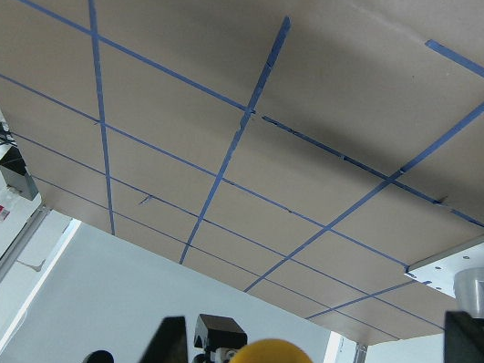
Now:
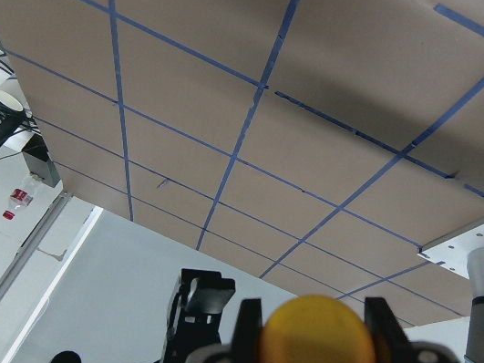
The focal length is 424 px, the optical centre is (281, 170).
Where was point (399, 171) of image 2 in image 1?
[387, 196]
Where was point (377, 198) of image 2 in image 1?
[365, 220]
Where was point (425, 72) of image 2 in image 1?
[415, 103]
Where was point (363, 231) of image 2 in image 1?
[349, 250]
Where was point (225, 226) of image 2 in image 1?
[209, 242]
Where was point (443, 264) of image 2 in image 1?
[429, 284]
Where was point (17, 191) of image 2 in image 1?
out of view
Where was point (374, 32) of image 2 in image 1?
[364, 64]
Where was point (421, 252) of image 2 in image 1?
[408, 271]
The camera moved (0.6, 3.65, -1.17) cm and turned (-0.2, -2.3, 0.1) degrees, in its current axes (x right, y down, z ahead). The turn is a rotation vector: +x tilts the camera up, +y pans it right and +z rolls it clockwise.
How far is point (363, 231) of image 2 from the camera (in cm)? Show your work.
In image 1: (349, 250)
Lens distortion: small
Without the rotation = (349, 250) rotated by (0.2, 2.3, -0.1) degrees = (367, 249)
Parallax in y = 249 - 231 = 18 px
Pixels from centre = 249 - 170 = 79 px
Depth = (focal length * move down - pixels from centre * move ahead) / parallax = (424 * 3.65 - 79 * (-1.17)) / 18 = (1547.6 - (-92.43)) / 18 = 1640.03 / 18 = 91.1 cm
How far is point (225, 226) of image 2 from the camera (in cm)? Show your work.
In image 1: (209, 242)
Lens distortion: small
Without the rotation = (209, 242) rotated by (0.2, 2.3, -0.1) degrees = (227, 240)
Parallax in y = 240 - 226 = 14 px
Pixels from centre = 240 - 170 = 70 px
Depth = (focal length * move down - pixels from centre * move ahead) / parallax = (424 * 3.65 - 70 * (-1.17)) / 14 = (1547.6 - (-81.9)) / 14 = 1629.5 / 14 = 116.4 cm
